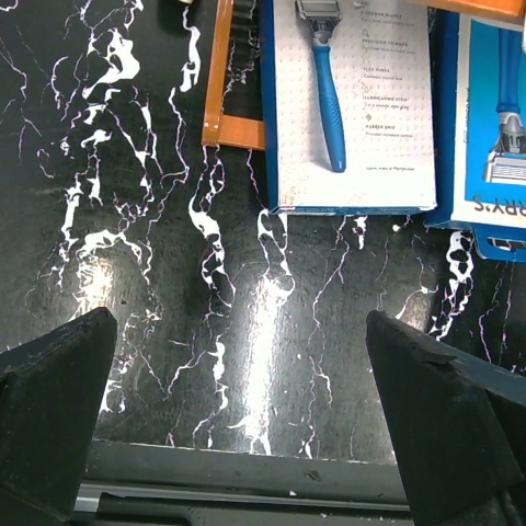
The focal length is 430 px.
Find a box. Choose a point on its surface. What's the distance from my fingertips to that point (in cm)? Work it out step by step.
Where the fingertips would meet: pixel (243, 322), depth ≈ 14.9 cm
Box: pixel (380, 59), depth ≈ 29.1 cm
Forward = object depth − fingertip depth = 29.1 − 14.9 = 14.2 cm
Right of the fingertips ≈ 9.2 cm
Down from the fingertips ≈ -16.1 cm
Distance = √(forward² + right² + down²) = √(14.2² + 9.2² + (-16.1)²) = 23.4 cm
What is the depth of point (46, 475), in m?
0.10
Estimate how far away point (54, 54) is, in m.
0.32
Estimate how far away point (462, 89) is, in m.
0.30
